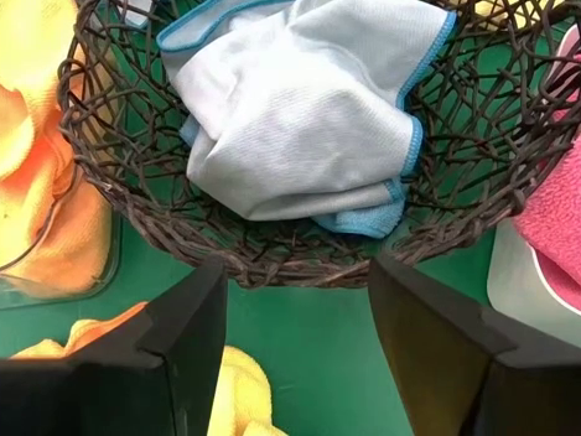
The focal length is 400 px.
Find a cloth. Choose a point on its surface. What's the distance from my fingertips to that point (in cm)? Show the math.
Where the fingertips would meet: at (296, 282), depth ~ 10.9 cm
Cloth: at (290, 88), depth ~ 24.5 cm
Ahead = object depth - fingertip depth = 24.5 - 10.9 = 13.6 cm
Right of the fingertips ~ 0.9 cm
Down from the fingertips ~ -9.5 cm
Straight-line distance = sqrt(ahead**2 + right**2 + down**2) = sqrt(13.6**2 + 0.9**2 + (-9.5)**2) = 16.6 cm
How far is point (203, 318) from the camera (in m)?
0.079
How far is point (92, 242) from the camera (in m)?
0.281
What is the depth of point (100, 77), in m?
0.289
